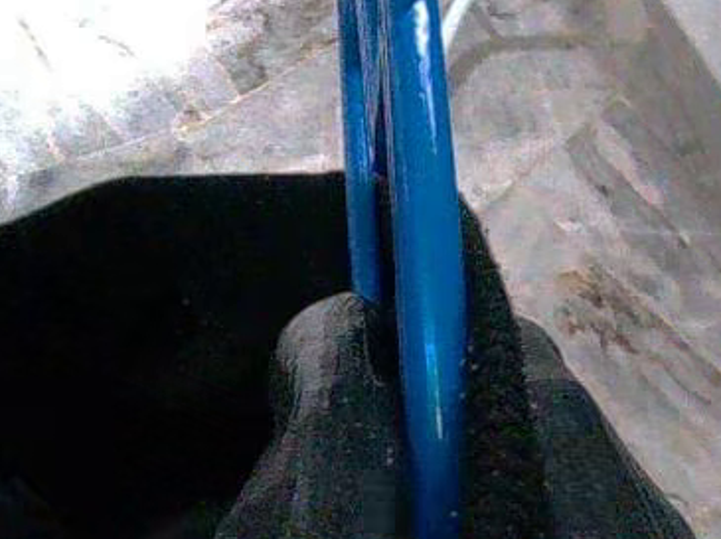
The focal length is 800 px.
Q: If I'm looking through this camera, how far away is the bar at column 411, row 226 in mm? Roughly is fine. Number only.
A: 69
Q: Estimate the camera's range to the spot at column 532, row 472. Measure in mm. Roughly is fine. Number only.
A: 59
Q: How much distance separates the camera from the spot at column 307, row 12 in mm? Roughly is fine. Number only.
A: 1064
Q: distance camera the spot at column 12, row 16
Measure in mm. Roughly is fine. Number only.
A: 882
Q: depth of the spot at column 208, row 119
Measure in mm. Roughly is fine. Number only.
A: 958
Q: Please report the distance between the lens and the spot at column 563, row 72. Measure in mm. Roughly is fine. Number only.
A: 1267
